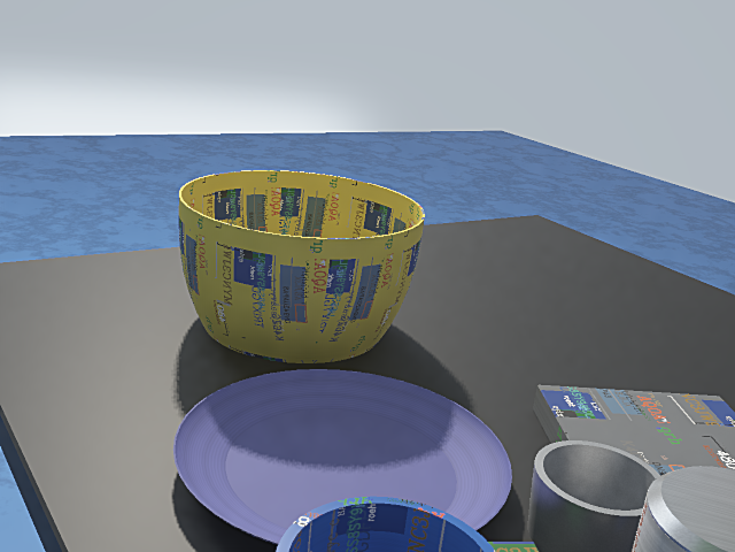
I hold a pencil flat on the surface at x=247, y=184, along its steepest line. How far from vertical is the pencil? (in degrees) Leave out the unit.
1
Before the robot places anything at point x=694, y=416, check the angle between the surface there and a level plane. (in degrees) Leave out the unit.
0
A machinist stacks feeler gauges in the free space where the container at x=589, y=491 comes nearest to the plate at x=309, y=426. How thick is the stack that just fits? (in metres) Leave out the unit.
0.01
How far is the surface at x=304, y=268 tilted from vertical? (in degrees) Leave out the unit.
2
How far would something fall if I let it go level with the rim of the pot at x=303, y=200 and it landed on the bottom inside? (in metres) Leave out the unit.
0.11
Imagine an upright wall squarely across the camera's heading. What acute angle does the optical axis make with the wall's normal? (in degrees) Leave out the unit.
20
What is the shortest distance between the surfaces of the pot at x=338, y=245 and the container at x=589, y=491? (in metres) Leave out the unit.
0.19
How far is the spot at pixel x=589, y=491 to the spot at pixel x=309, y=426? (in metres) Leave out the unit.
0.18
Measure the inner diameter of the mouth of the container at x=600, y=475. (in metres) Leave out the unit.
0.06
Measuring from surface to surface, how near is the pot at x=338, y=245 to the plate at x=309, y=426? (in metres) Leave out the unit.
0.03
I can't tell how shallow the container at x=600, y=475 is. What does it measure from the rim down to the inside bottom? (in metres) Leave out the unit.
0.04
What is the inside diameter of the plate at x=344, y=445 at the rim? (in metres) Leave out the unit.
0.20
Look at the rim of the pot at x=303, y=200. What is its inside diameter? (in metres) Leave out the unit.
0.19
